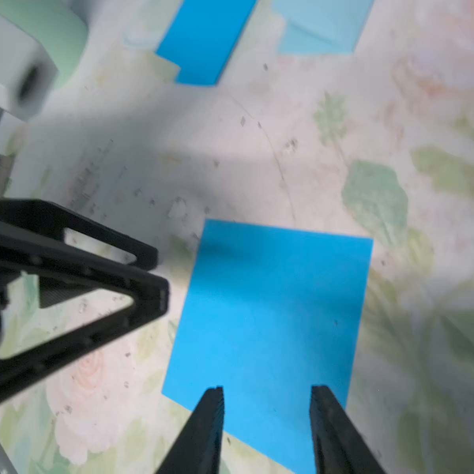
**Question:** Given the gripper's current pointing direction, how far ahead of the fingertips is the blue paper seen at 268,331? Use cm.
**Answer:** 6.2

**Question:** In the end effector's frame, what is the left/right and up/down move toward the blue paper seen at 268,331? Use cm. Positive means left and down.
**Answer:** [-0.4, 2.9]

